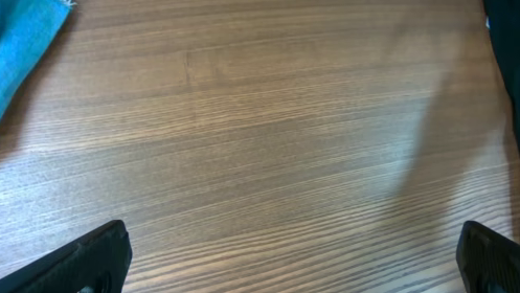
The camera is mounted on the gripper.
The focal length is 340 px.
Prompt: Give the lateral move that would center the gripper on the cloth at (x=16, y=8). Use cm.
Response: Left by 28.6 centimeters.

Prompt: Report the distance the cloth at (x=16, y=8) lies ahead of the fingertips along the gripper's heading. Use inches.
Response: 11.2 inches.

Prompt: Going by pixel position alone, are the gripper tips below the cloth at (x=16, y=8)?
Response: Yes.

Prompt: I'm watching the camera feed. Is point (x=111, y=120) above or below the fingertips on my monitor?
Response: Above.

